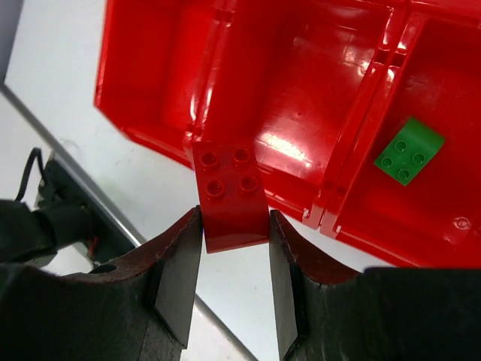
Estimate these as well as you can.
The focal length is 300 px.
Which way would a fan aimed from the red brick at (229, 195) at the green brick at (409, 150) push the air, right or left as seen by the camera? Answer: right
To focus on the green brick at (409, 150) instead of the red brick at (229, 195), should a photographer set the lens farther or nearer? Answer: farther
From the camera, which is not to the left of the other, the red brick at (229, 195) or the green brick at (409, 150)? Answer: the green brick
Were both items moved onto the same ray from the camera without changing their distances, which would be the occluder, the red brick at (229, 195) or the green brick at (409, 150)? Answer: the red brick
